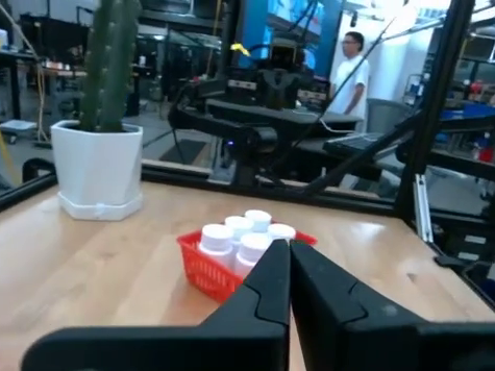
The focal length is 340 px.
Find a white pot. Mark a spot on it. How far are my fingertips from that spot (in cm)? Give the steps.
Where the fingertips would meet: pixel (285, 250), depth ≈ 11.0 cm
White pot: pixel (97, 156), depth ≈ 49.9 cm
Forward = object depth − fingertip depth = 49.9 − 11.0 = 38.9 cm
Right of the fingertips ≈ -24.3 cm
Down from the fingertips ≈ -7.0 cm
Distance = √(forward² + right² + down²) = √(38.9² + (-24.3)² + (-7.0)²) = 46.4 cm
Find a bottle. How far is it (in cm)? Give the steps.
Location: (215, 246)
Edge pixels: (198, 246), (231, 246)
Span in the image = 231 − 198 = 33 px
Actual span ≈ 3.9 cm
Depth = focal length × actual span / span in the image = 340 × 3.9 / 33 = 40.2 cm
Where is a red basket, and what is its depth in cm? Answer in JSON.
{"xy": [211, 276], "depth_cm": 37.4}
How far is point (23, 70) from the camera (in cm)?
398.5
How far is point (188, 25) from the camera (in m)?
4.996
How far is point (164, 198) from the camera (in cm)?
66.4
